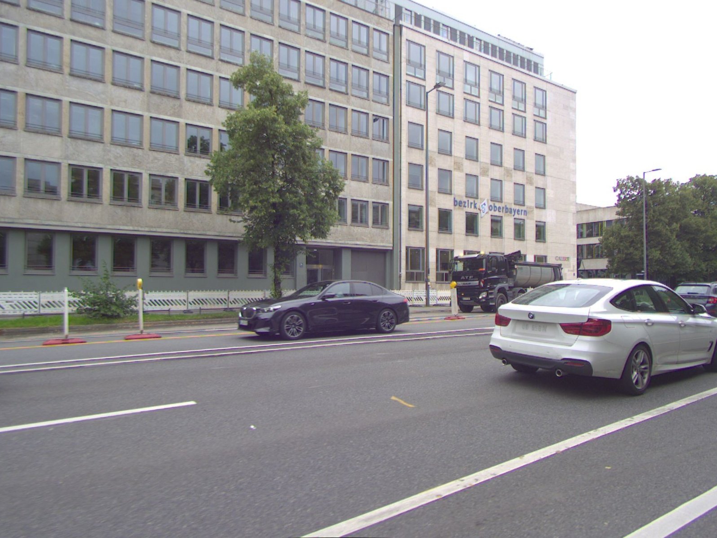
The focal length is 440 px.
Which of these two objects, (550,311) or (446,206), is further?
(446,206)

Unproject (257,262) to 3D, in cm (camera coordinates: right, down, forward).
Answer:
(-767, -49, 3308)

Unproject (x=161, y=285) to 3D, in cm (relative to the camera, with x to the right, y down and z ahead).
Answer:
(-1086, 90, 2393)

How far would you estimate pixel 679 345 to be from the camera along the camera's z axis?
685 centimetres

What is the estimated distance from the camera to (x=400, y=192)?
32.9 metres

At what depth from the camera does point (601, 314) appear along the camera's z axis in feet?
18.9

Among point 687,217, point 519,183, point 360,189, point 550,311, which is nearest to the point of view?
point 550,311

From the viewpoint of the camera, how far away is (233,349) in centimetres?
855

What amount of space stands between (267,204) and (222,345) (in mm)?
10998

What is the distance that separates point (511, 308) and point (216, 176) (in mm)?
15821

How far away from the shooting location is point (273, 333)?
11590 millimetres

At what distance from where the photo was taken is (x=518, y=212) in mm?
40340

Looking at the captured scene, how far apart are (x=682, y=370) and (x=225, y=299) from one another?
20844 mm

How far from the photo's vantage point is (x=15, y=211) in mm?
20097

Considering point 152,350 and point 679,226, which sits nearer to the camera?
point 152,350

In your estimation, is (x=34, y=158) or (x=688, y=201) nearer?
(x=34, y=158)

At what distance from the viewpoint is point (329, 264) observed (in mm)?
30961

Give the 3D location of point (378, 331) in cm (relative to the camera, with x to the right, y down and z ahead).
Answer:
(54, 166, 1232)

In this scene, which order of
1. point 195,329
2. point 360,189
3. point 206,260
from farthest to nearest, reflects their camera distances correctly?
point 360,189 > point 206,260 > point 195,329

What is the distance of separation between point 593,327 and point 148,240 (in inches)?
916

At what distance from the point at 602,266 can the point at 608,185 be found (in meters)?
18.0

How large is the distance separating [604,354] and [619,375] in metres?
0.49

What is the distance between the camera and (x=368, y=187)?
1230 inches
